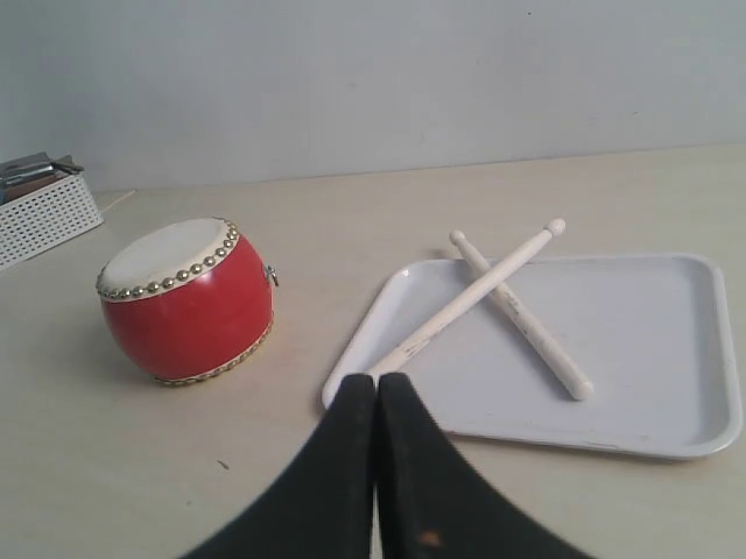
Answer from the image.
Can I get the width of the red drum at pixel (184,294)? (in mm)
130
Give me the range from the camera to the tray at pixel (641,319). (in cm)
40.8
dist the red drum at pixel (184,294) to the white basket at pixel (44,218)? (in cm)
58.2
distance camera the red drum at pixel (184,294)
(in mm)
439
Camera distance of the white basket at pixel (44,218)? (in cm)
89.0
